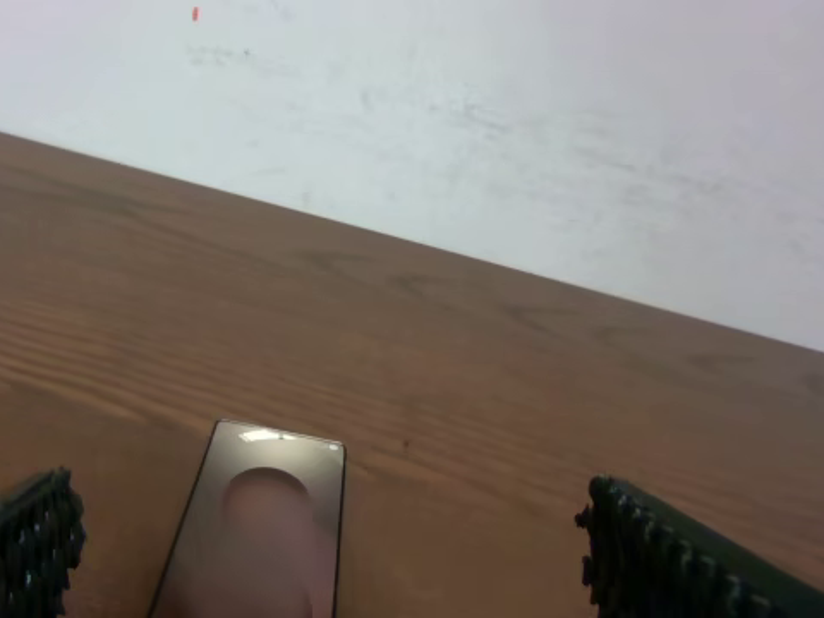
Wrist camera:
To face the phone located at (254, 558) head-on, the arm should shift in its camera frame down.
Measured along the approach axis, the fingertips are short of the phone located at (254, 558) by 11 centimeters.
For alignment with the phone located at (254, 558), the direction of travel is left.
